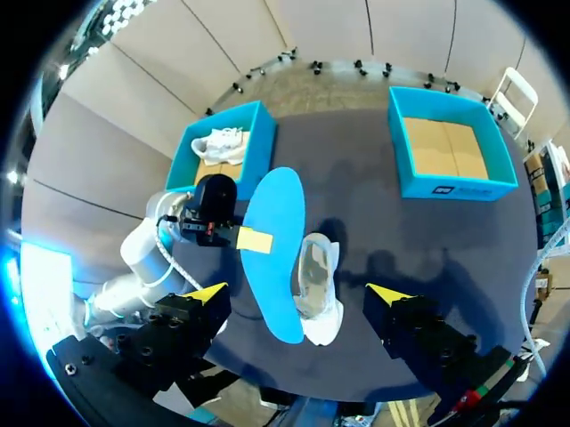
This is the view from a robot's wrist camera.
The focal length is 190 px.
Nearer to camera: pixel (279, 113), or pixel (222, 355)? Pixel (222, 355).
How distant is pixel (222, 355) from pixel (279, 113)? 196.3cm.
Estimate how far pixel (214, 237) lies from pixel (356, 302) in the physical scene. 38.8cm.
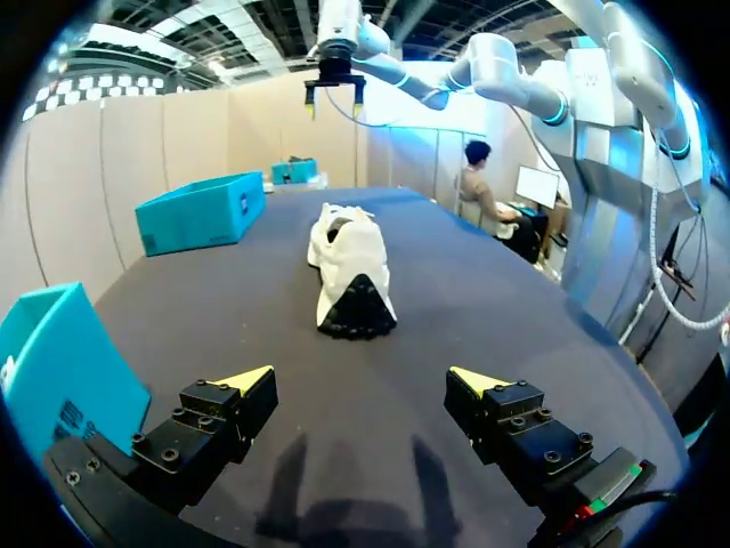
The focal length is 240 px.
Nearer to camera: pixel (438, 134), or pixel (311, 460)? Pixel (311, 460).
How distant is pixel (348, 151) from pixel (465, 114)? 118.3cm.
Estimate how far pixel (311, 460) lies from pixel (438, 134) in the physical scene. 246.1cm.
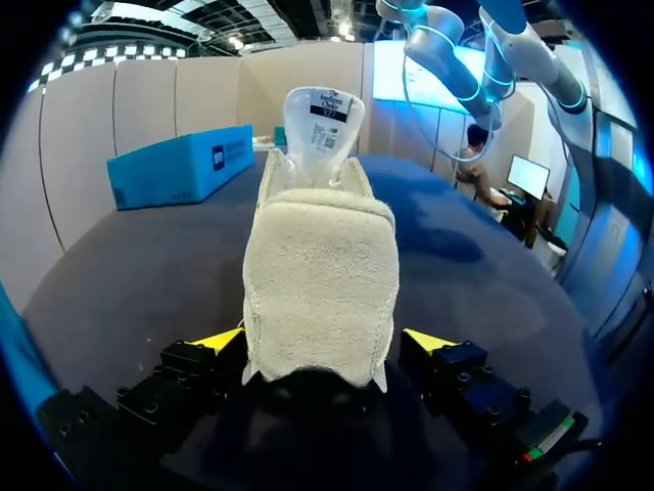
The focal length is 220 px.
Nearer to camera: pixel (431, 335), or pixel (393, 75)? Pixel (431, 335).
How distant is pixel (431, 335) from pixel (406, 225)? 19.8cm.
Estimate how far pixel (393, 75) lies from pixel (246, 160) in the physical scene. 172.1cm.
